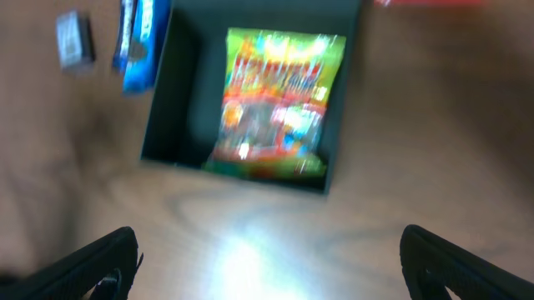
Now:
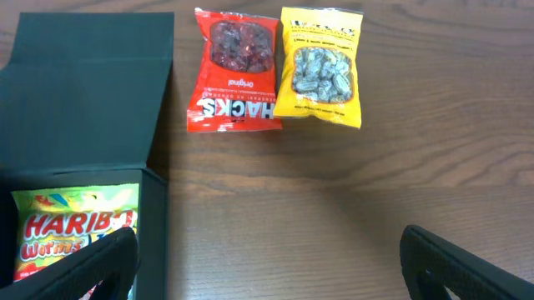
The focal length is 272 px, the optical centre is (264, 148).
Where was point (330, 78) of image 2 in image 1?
out of view
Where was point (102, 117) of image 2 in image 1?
out of view
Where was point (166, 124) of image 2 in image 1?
out of view
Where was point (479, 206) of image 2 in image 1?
out of view
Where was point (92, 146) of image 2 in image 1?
out of view
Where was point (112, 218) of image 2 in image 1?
[303, 64]
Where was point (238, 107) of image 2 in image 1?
out of view
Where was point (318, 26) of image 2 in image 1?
out of view
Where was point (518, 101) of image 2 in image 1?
out of view
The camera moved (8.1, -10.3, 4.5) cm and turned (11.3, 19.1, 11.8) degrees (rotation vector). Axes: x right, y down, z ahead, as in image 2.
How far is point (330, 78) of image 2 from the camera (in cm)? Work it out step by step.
In image 1: out of view, so can't triangulate
Estimated depth ~ 33.9 cm
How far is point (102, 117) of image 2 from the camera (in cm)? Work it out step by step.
In image 1: out of view, so can't triangulate
Estimated depth ~ 27.3 cm
